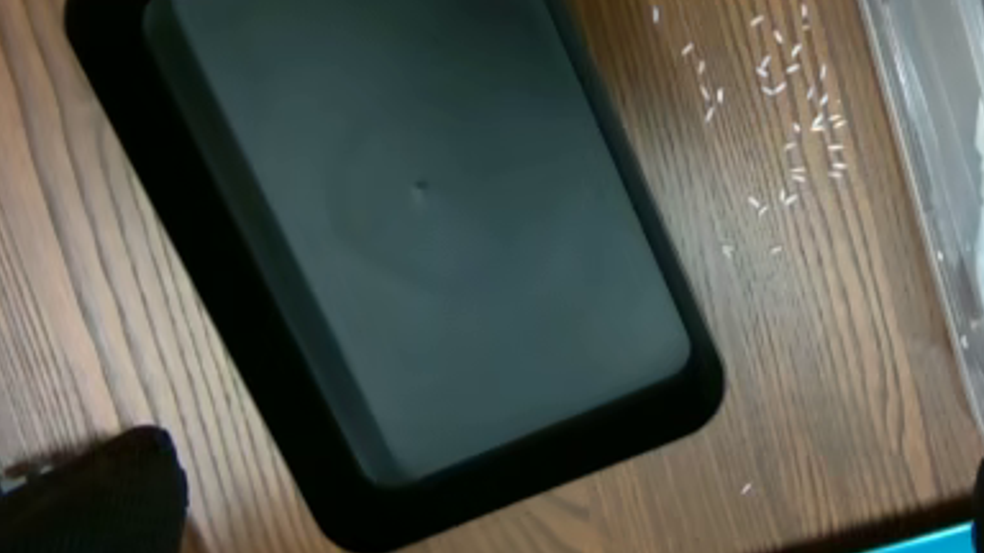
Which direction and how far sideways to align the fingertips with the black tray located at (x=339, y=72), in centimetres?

10.7 cm to the left

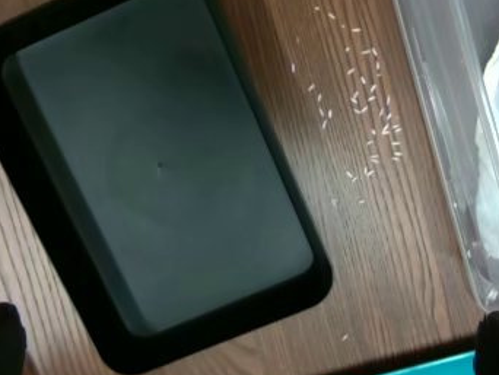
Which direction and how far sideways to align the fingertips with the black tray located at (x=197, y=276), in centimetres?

4.5 cm to the left

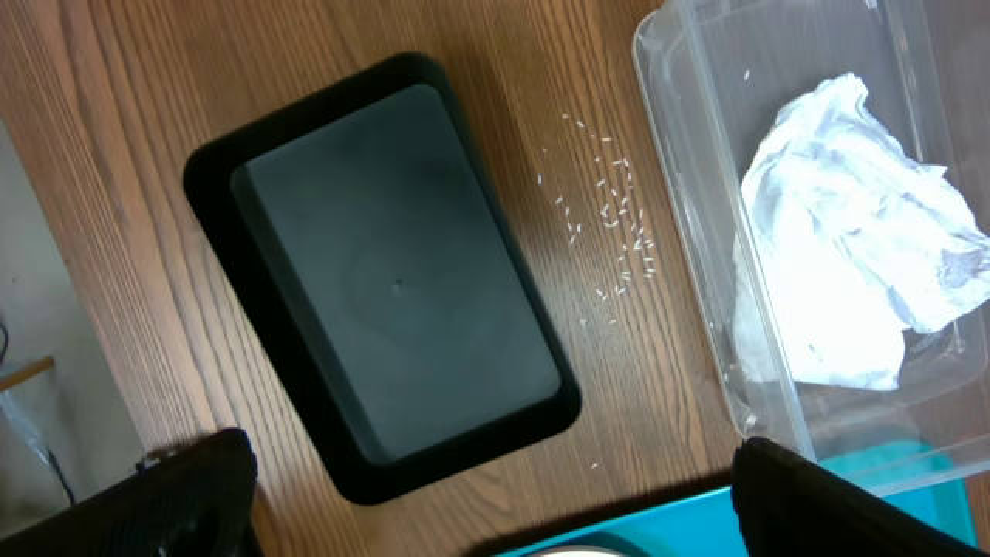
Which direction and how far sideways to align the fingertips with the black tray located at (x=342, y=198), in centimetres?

11.1 cm to the left

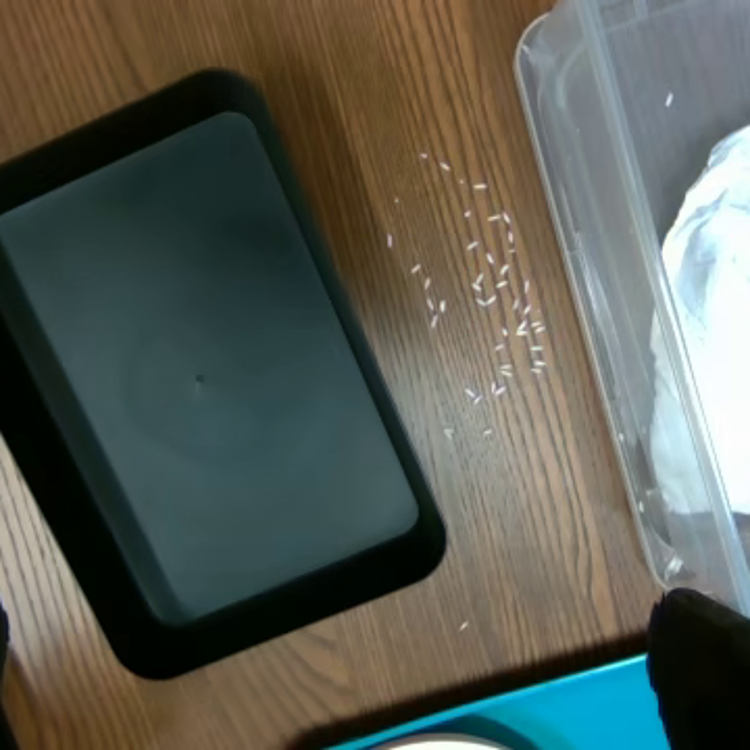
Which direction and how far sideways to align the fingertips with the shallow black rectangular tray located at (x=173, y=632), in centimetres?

9.1 cm to the left

